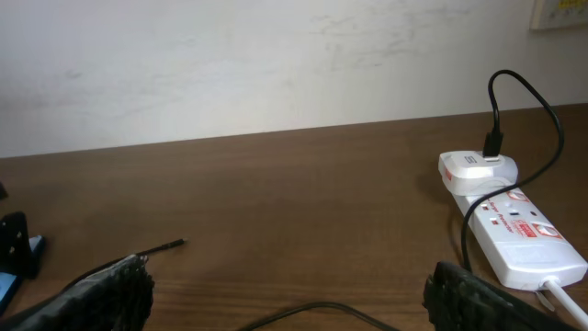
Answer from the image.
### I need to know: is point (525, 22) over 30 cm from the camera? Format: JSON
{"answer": true}

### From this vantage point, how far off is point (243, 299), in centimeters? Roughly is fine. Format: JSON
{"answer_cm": 29}

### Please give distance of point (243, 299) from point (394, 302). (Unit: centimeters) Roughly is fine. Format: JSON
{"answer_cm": 14}

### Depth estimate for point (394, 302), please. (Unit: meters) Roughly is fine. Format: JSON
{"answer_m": 0.26}

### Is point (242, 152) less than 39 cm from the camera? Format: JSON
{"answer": false}

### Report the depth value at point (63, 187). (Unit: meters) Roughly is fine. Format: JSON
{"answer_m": 0.56}

